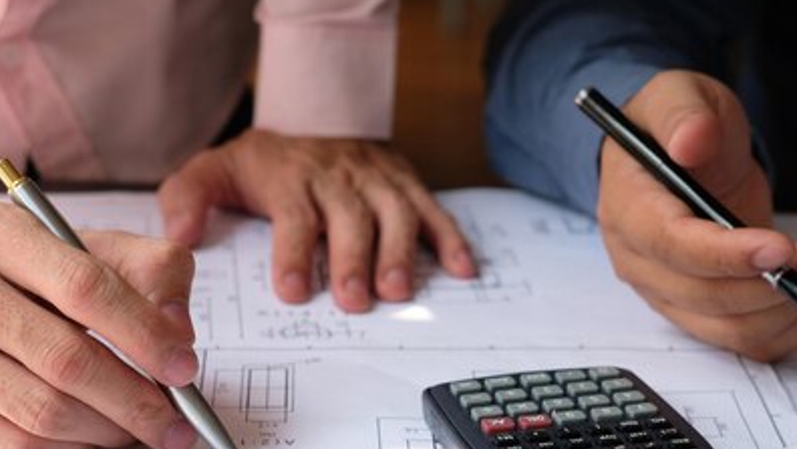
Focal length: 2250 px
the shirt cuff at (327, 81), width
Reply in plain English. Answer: From the image, the width of the shirt cuff at (327, 81) is estimated at 0.067 m.
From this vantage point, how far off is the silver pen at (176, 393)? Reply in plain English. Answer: From the viewpoint of this photo, the silver pen at (176, 393) is 0.799 m away.
